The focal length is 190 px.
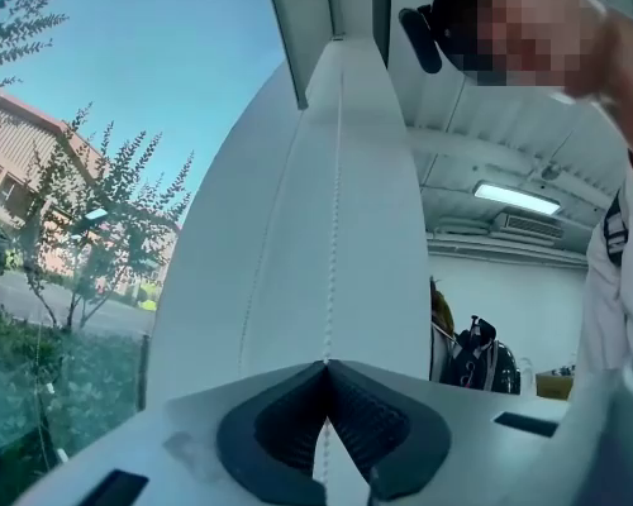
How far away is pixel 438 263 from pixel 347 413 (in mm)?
2892

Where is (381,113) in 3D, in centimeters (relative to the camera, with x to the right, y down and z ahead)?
(12.4, -27.4, 32.0)

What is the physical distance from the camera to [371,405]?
0.198ft

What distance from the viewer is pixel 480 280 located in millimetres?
2172

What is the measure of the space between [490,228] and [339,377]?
3009 mm

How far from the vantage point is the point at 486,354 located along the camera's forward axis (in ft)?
1.31

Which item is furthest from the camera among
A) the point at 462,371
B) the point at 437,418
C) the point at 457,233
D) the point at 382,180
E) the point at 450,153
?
the point at 457,233

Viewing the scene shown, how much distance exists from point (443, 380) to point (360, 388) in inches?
23.89

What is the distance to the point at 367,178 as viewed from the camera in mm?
263

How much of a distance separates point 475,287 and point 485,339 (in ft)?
7.87

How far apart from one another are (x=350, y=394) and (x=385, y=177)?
0.887 ft

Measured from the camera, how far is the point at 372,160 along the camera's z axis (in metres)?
0.28

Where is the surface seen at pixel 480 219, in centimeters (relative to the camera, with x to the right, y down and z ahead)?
(218.7, -49.2, 209.1)

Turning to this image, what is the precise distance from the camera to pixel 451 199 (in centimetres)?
192.5

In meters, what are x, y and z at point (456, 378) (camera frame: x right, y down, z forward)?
(0.405, 0.357, 0.407)

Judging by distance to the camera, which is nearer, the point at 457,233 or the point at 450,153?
the point at 450,153

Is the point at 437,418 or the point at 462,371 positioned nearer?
the point at 437,418

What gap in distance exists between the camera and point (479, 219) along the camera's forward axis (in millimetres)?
2095

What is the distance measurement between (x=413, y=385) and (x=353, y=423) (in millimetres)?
36

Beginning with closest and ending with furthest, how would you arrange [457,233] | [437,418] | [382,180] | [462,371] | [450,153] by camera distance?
[437,418] < [382,180] < [462,371] < [450,153] < [457,233]

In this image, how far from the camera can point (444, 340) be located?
1.594 feet

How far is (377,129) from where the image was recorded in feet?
0.99

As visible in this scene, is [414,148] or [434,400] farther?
[414,148]
